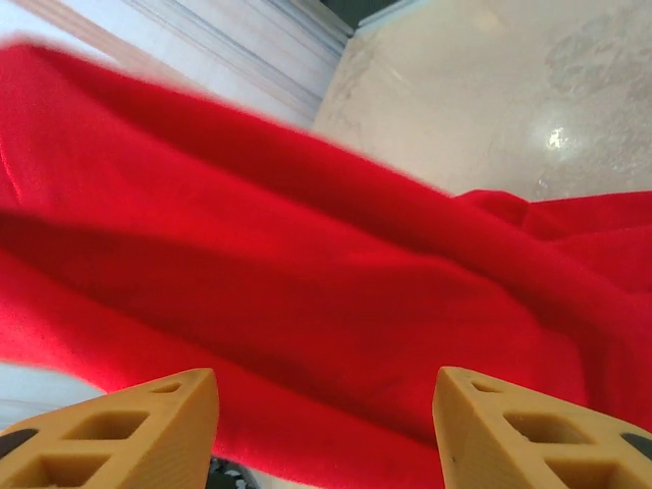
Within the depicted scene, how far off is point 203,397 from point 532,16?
493 millimetres

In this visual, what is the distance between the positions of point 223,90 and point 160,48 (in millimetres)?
121

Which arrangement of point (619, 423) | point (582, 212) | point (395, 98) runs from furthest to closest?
1. point (395, 98)
2. point (582, 212)
3. point (619, 423)

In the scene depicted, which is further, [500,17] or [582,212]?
[500,17]

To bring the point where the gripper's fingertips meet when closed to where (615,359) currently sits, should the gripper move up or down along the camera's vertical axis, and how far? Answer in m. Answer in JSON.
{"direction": "down", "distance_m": 0.030}

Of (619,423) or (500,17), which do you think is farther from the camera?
(500,17)

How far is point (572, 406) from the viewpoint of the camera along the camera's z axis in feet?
0.236

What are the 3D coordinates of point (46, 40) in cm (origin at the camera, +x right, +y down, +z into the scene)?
(-41.3, -30.1, 59.3)

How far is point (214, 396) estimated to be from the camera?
9.3cm

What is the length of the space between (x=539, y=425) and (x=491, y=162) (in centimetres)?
36.2

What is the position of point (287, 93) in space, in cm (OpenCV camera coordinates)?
(-7.1, -29.5, 79.3)

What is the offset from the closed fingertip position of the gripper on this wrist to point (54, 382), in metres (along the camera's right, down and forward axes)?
(-0.452, 0.201, 0.572)

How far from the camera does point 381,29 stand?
67.8cm

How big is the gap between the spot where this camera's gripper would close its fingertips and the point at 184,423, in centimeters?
3.3

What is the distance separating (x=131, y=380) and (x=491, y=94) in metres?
0.430

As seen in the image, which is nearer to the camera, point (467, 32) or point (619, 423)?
point (619, 423)

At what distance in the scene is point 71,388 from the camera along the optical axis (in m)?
0.681

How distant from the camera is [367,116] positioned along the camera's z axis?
0.614 metres

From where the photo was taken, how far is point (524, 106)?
38.6 centimetres

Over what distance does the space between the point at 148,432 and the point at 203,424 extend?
0.89 inches

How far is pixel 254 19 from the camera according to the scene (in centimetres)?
73.2

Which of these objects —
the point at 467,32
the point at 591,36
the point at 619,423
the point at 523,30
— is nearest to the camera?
the point at 619,423

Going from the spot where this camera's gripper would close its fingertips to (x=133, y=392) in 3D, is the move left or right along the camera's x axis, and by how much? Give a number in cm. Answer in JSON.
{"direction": "left", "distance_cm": 3.8}

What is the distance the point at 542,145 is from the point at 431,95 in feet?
0.624

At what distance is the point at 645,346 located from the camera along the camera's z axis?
0.213 meters

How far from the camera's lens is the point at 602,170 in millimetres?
305

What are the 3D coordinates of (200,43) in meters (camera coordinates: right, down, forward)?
(-0.216, -0.348, 0.697)
